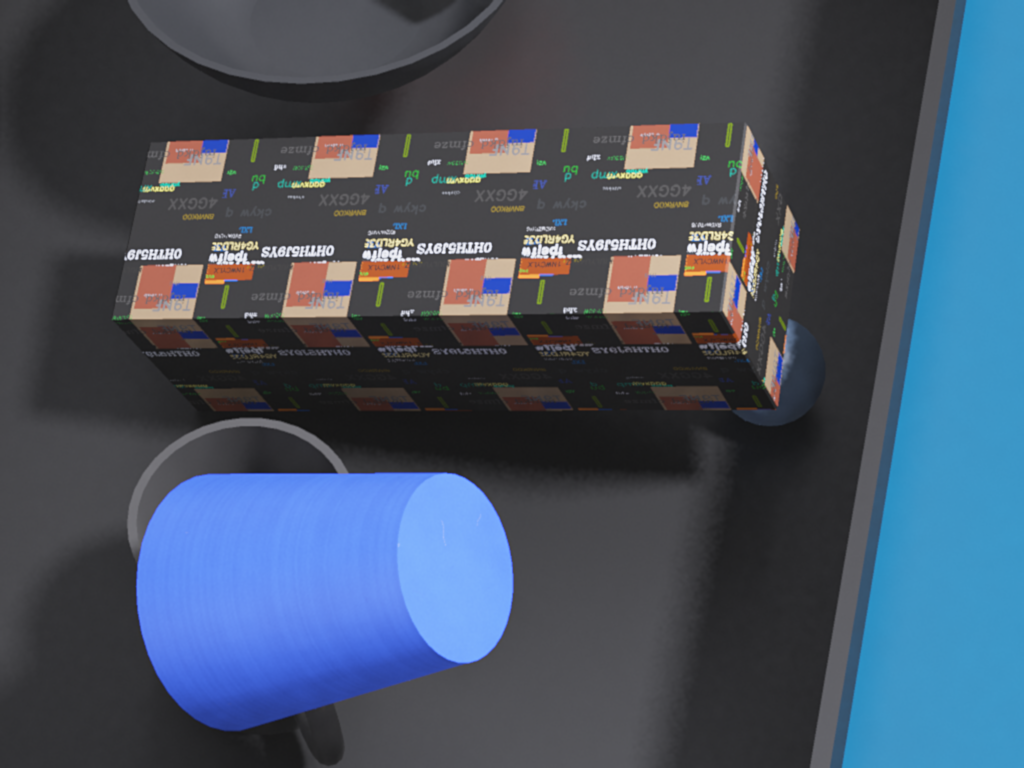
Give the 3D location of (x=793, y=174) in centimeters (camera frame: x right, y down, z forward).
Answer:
(10.8, -8.0, 121.2)

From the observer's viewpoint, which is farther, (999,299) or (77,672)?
(999,299)

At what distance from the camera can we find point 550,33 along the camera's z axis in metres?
1.26

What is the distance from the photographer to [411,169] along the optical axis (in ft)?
3.57

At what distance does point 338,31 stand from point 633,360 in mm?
194

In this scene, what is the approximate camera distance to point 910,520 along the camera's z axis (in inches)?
44.46

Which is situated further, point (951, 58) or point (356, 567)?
point (951, 58)

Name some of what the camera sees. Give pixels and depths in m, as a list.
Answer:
- box [464, 271]: 1.064 m

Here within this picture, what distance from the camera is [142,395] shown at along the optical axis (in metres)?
1.17

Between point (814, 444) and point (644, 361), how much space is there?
0.10m

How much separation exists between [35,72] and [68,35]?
0.02m

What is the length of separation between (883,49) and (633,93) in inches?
3.95

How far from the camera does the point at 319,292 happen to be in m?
1.08

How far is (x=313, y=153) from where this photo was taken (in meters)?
1.11

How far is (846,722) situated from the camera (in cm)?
105.1

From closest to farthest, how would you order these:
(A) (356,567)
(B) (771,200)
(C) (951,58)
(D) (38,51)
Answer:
(A) (356,567) → (B) (771,200) → (C) (951,58) → (D) (38,51)

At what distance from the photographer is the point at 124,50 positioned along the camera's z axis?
126.1cm

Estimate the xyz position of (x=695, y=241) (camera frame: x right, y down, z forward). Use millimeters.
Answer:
(60, -47, 1040)
